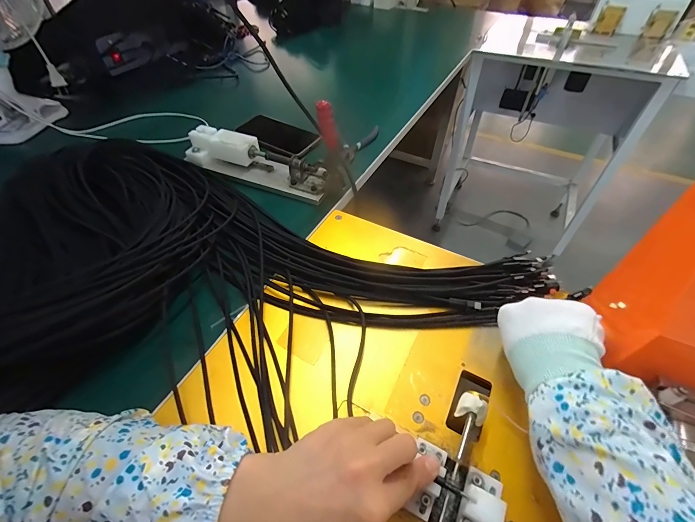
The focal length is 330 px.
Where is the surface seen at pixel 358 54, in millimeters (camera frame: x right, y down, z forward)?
(46, -831, 1313)

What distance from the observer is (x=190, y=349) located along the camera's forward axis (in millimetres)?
337

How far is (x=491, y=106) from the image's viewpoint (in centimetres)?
128.9

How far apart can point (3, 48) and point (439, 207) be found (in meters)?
1.329

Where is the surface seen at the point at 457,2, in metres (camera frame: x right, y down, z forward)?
(0.440, -1.030, 1.299)

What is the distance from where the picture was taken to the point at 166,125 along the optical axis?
0.698 m

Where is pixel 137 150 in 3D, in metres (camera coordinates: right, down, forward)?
(-0.357, -0.188, 0.554)

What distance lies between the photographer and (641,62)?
1.012 meters

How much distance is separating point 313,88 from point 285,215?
99.6 cm

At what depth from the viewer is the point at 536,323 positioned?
11.10 inches

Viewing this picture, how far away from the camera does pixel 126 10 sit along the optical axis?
0.815m

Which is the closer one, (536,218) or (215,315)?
(215,315)

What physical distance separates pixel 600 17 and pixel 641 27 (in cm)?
11.6

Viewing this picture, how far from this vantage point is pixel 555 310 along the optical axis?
0.917ft

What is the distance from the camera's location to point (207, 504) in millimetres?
199

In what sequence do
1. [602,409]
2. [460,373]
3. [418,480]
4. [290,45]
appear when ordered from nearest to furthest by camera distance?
[602,409], [418,480], [460,373], [290,45]

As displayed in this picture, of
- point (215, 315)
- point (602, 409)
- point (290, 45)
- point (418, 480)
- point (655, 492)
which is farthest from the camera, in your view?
point (290, 45)

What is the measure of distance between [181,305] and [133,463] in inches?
7.42

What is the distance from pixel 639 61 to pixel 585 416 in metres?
1.315

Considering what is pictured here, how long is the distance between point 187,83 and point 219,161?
406mm

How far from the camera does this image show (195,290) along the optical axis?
15.46 inches

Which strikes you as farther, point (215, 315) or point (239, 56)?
point (239, 56)

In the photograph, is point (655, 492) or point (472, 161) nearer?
point (655, 492)
